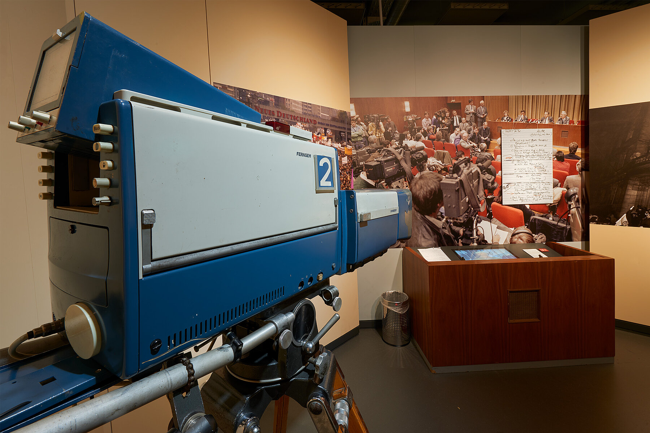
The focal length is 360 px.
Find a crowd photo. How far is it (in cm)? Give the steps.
Position in the image: (467, 169)
Endpoints: (347, 143), (588, 200)
Size in pixels = √((588 - 347)² + (200 - 143)²) = 248 px
Actual size ≈ 198.3 cm
Depth = focal length × actual size / size in pixels = 360 × 198.3 / 248 = 287.9 cm
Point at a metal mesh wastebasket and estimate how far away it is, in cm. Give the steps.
Position in the image: (395, 318)
Endpoints: (393, 290), (398, 345)
Size in pixels = √((398 - 393)² + (345 - 290)²) = 55 px
Actual size ≈ 40.7 cm
Depth = focal length × actual size / size in pixels = 360 × 40.7 / 55 = 266.4 cm
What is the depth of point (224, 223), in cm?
95.9
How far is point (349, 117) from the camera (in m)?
2.79
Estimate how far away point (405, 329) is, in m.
2.63
